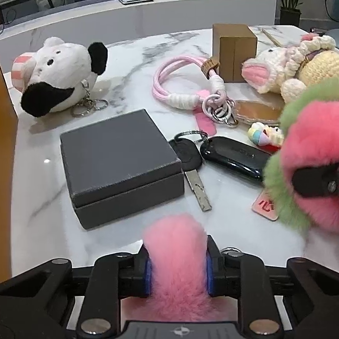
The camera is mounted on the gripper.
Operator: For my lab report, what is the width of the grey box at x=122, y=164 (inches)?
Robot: About 2.8 in, judging by the image.
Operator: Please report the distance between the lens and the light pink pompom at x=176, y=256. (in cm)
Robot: Maybe 11.3 cm.
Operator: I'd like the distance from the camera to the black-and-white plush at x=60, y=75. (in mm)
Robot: Depth: 253 mm.
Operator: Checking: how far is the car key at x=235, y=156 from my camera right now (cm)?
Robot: Estimated at 21.2 cm.
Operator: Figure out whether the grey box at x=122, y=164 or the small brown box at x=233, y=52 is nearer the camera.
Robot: I'd say the grey box.
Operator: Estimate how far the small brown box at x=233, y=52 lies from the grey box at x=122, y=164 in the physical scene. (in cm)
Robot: I get 20.2 cm.
